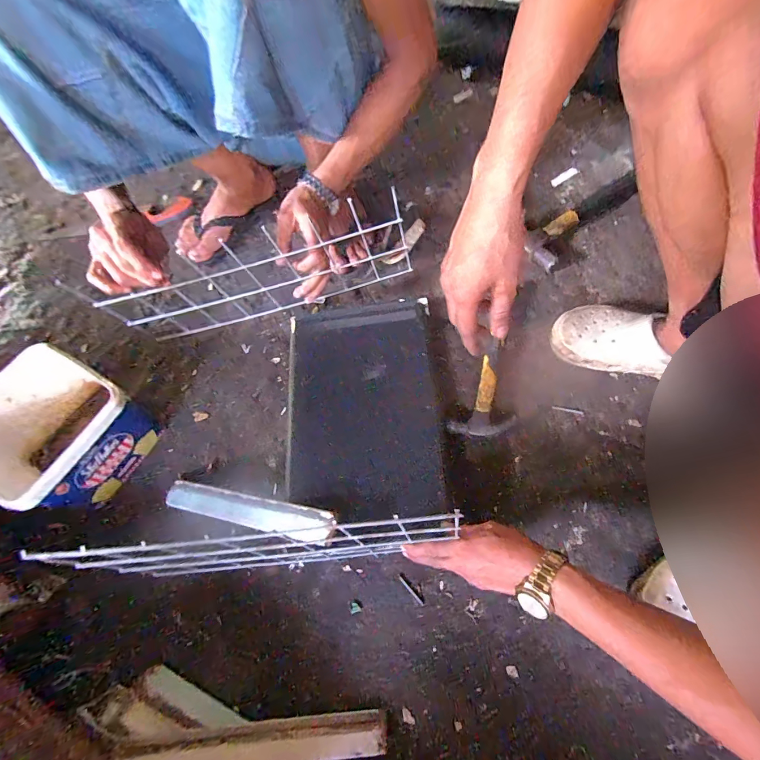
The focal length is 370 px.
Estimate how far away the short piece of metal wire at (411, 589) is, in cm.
48.6
